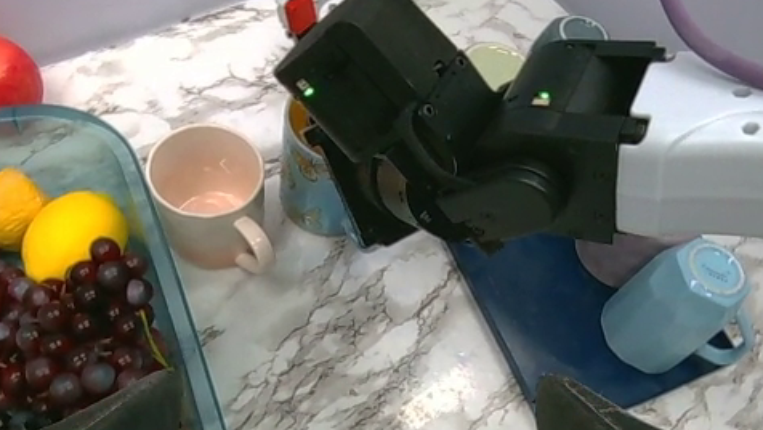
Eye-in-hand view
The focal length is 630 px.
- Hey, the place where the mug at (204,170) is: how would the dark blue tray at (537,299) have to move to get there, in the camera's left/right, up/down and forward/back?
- 28.9 cm to the left / 10.5 cm up / 6.1 cm back
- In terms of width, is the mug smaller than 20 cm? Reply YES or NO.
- YES
